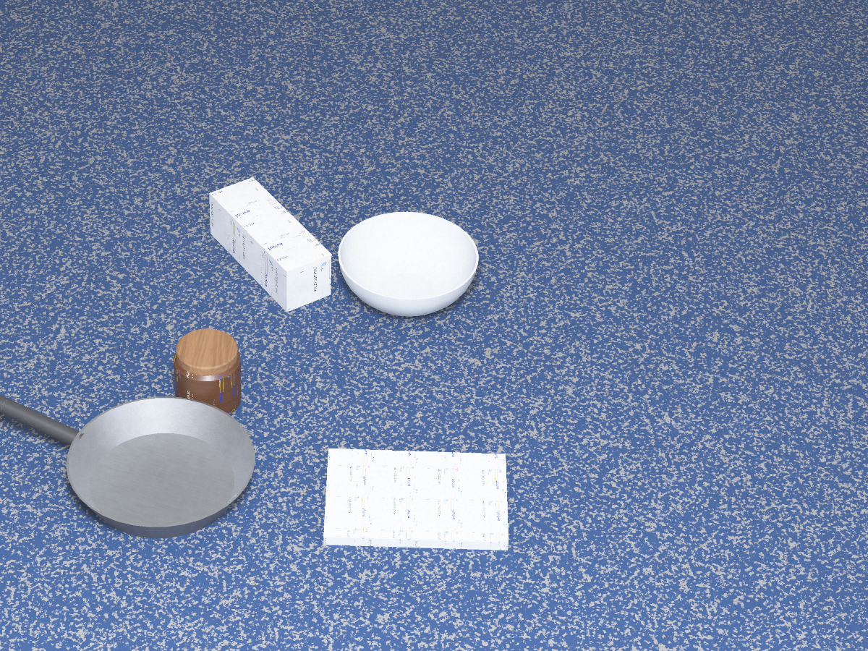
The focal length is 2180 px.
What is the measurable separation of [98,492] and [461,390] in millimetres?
517

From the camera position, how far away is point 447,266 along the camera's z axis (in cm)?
315.9

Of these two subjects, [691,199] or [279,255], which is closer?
[279,255]

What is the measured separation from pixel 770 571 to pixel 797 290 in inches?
22.44

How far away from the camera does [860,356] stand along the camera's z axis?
3.07 meters

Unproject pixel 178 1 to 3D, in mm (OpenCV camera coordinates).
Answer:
(-433, -550, 3701)

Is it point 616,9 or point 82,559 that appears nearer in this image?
point 82,559

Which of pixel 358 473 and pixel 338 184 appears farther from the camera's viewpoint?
pixel 338 184

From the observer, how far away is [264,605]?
2.67 meters

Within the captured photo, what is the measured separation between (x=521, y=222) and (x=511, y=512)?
0.61 m

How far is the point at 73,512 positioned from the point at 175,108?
0.90 meters

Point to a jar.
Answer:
(208, 369)

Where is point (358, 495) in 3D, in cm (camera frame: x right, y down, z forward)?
(-9.7, 21.8, 280.1)

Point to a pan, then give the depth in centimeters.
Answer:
[152,462], 284.7 centimeters

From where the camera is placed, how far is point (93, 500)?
279.0 cm

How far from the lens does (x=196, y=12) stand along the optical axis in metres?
3.68

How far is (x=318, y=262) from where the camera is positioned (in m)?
3.07

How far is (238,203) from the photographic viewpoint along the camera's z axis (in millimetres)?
3157

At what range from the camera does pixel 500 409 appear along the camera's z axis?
9.707ft
